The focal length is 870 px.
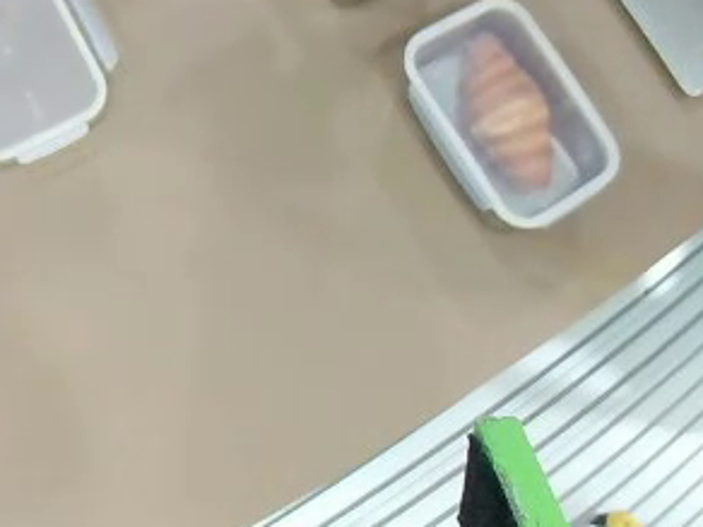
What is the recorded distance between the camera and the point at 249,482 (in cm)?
67.5

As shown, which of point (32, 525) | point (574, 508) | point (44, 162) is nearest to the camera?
point (32, 525)

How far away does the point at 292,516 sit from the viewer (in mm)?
816

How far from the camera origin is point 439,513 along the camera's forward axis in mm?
843

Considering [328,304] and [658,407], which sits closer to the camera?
[328,304]

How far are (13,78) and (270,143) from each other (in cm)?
23.2

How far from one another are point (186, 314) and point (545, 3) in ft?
1.50

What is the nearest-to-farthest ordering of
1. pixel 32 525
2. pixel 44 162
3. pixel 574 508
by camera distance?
pixel 32 525
pixel 44 162
pixel 574 508

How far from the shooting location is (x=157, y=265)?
2.287 feet

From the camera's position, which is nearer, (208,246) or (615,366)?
(208,246)

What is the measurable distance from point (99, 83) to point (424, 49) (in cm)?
28.2

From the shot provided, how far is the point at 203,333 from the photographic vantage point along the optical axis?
2.275 feet

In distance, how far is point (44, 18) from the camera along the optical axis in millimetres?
717

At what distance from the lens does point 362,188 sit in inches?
29.37

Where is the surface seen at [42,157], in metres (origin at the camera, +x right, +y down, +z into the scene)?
(-0.258, -0.088, 0.696)

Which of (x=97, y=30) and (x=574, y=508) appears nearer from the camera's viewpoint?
(x=97, y=30)

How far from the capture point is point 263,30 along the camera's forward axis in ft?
2.49

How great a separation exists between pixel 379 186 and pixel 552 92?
0.18 meters

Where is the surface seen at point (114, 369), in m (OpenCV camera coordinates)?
(-0.186, 0.086, 0.673)

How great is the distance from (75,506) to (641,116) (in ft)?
2.05

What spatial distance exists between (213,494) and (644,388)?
49.2 cm

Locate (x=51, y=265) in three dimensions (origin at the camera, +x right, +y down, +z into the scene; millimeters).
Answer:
(-242, 4, 680)

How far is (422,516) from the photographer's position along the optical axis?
839 millimetres
